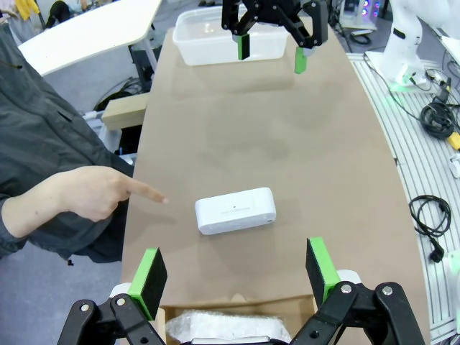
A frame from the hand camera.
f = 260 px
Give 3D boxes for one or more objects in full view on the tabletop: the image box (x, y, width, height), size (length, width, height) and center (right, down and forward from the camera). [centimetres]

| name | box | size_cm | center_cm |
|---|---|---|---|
| white rectangular case | [195, 188, 81, 47] | [13.0, 5.3, 7.1] | [1.2, 7.6, 45.8] |

